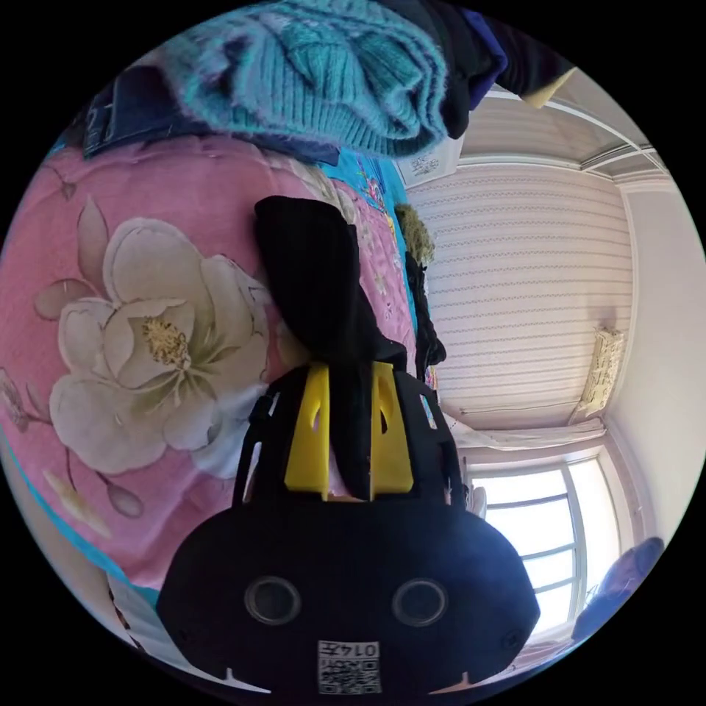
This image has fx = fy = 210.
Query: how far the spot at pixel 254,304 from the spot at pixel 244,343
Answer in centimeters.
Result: Close to 2.6 cm.
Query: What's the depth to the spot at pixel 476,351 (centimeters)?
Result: 187.4 cm from the camera.
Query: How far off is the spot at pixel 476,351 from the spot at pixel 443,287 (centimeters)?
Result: My estimate is 71.9 cm.
